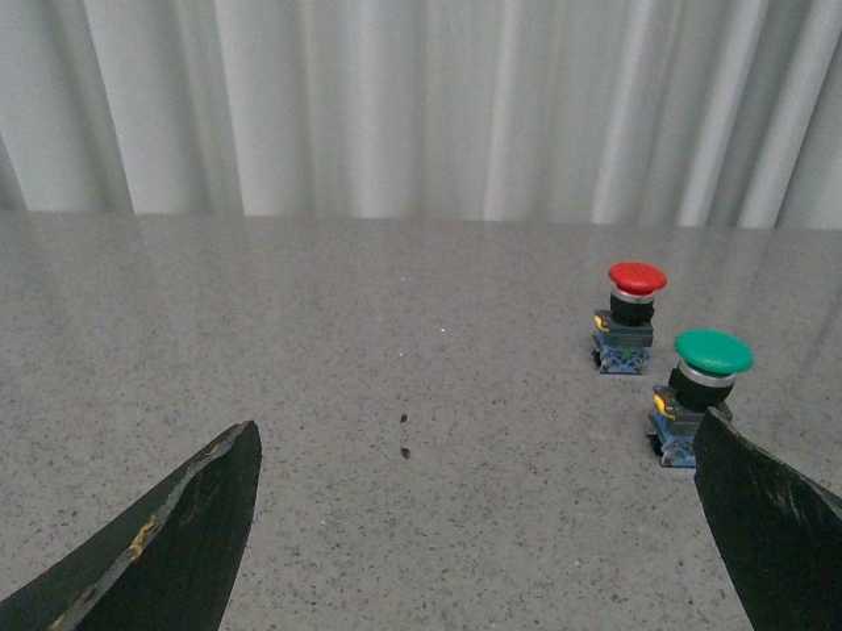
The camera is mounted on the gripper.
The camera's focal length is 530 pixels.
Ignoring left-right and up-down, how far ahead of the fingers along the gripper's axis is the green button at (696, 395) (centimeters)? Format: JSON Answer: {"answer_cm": 14.5}
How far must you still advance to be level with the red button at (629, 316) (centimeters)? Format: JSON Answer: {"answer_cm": 24.1}
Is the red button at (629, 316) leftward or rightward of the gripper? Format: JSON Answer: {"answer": "right"}
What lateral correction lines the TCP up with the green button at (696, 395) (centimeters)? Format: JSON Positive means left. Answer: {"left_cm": -13.9}
